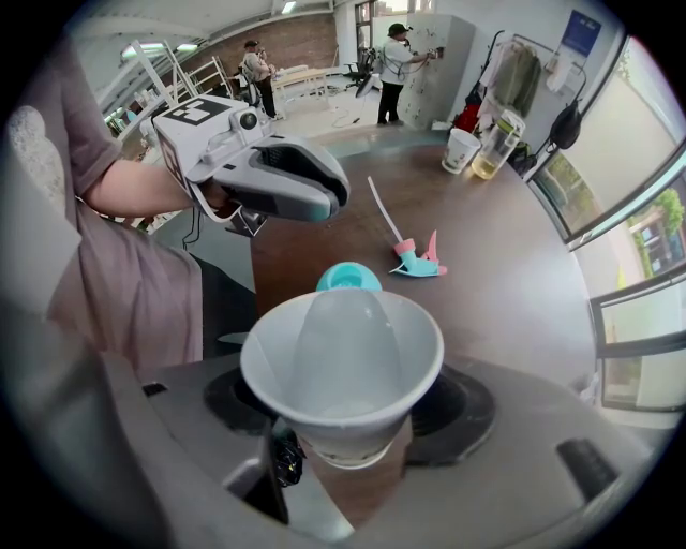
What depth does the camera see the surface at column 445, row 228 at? 10.7 in
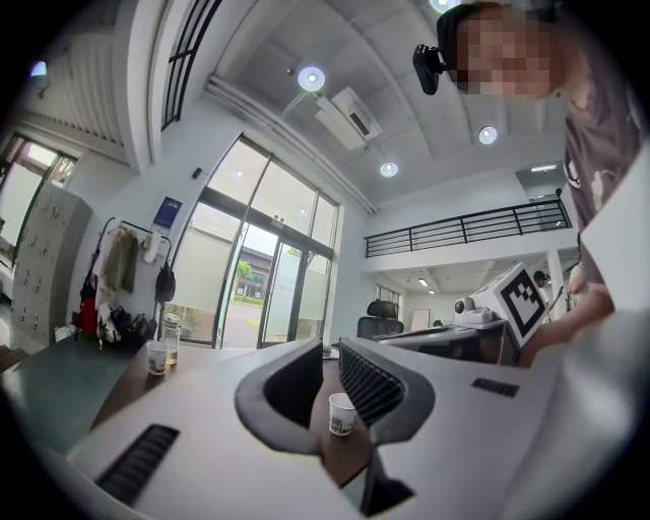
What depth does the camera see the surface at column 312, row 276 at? 147.9 in
